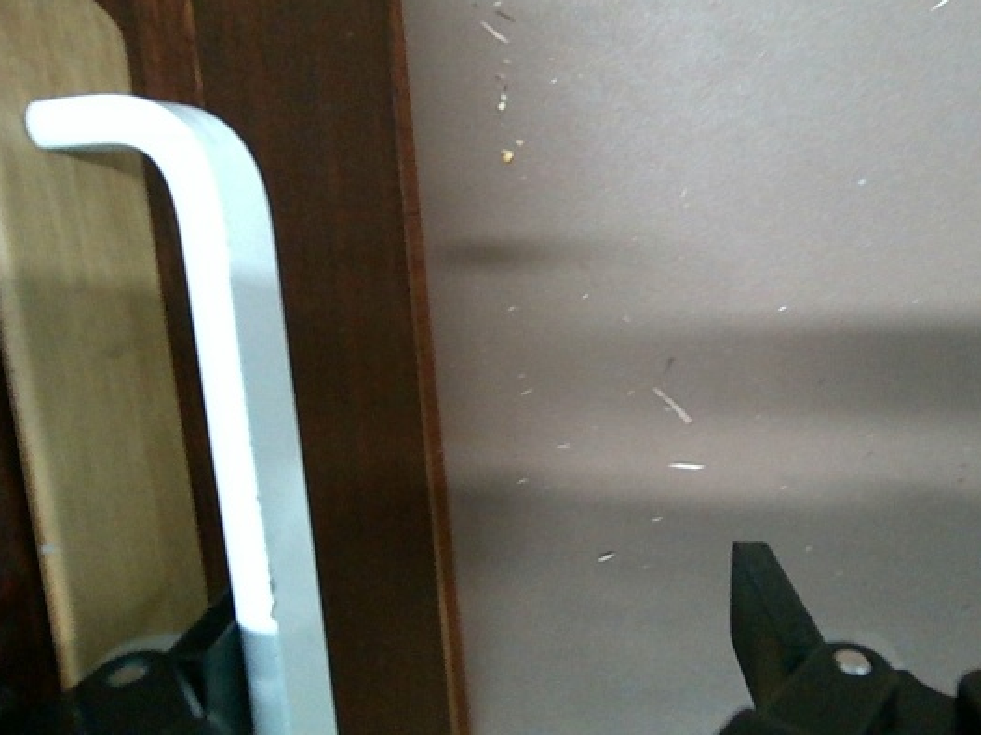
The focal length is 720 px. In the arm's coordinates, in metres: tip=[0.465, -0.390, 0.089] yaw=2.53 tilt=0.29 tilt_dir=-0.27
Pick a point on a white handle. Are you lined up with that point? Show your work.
White handle: pixel (211, 172)
Where the gripper would land: (611, 421)
Error right in the picture ≈ -0.029 m
Error up in the picture ≈ 0.091 m
Picture right, in the arm's axes = (cos(yaw), sin(yaw)) = (cos(2.53), sin(2.53)) = (-0.819, 0.574)
Picture up, in the arm's axes = (-sin(yaw), cos(yaw)) = (-0.574, -0.819)
Move = error right × picture right + error up × picture up = -0.029 × (-0.819, 0.574) + 0.091 × (-0.574, -0.819) = (-0.028, -0.091) m
Goal = tip + move = (0.465, -0.390) + (-0.028, -0.091) = (0.437, -0.481) m
Distance to move = √((-0.028)² + (-0.091)²) = 0.095 m
Lined up (within 0.02 m)? 0.095 ≥ 0.02, so no
